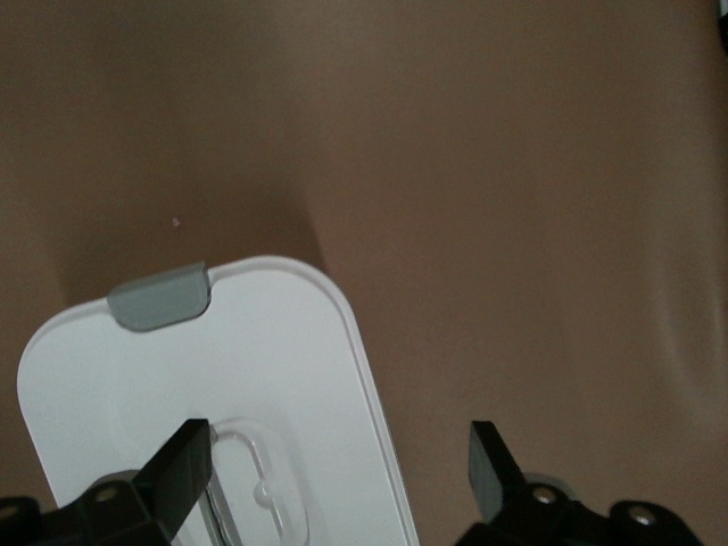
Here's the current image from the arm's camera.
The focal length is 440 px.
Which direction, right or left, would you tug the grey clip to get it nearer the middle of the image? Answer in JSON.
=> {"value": "right"}
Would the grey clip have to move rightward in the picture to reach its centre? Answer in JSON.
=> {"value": "yes"}
